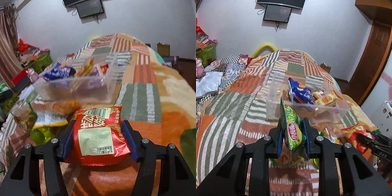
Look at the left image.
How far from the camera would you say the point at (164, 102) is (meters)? about 0.169 m
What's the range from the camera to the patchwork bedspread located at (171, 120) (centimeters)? about 13.4 cm
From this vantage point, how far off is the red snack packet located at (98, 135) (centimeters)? about 8.8 cm
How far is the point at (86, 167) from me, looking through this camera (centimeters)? about 10.1 cm
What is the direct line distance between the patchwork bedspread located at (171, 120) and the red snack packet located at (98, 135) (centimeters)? about 14.2 cm
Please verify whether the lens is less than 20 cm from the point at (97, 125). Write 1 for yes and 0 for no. 1
